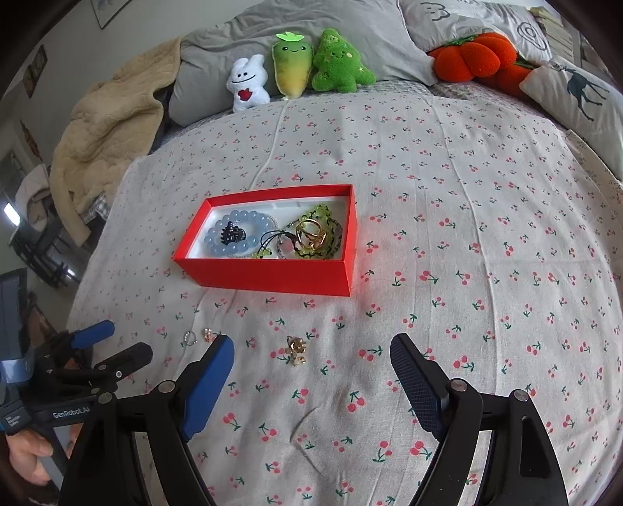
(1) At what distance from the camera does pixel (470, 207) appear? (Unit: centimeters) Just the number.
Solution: 22.7
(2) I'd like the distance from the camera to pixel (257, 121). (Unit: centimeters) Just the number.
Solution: 40.6
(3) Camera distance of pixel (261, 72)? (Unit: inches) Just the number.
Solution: 18.5
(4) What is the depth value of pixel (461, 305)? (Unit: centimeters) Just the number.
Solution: 17.8
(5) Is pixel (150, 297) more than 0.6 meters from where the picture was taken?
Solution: no
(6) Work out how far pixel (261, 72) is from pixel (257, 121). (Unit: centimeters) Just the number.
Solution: 24.5
